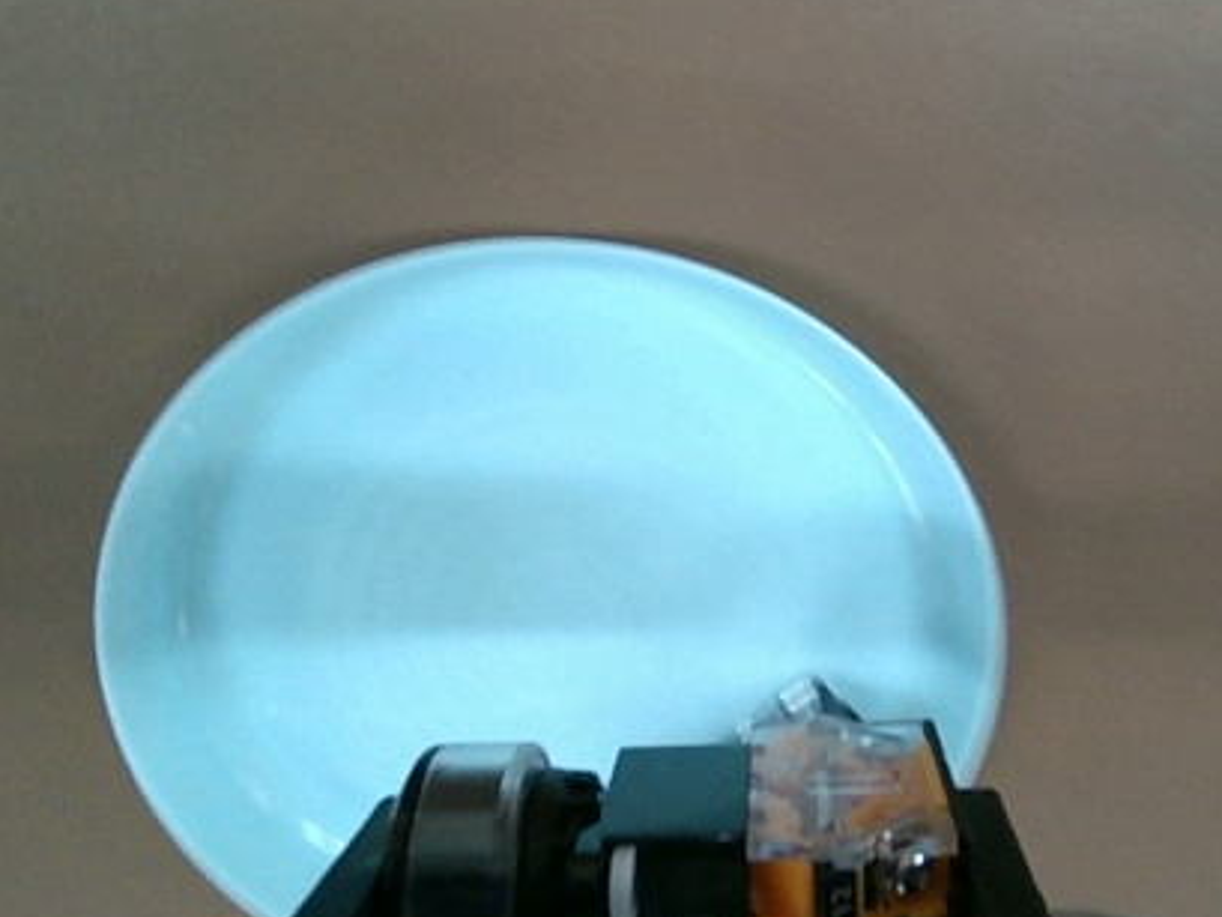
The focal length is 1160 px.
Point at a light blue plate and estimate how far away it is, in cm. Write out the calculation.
Position in the image: (566, 494)
Opposite edges: (99, 636), (950, 460)
Size in pixels = √((950 − 99)² + (636 − 460)²) = 869 px
Real size ≈ 17.0 cm
Distance = focal length × real size ÷ size in pixels = 1160 × 17.0 ÷ 869 = 22.7 cm
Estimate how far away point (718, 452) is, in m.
0.24
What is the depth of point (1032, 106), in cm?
22.1
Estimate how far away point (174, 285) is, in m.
0.22
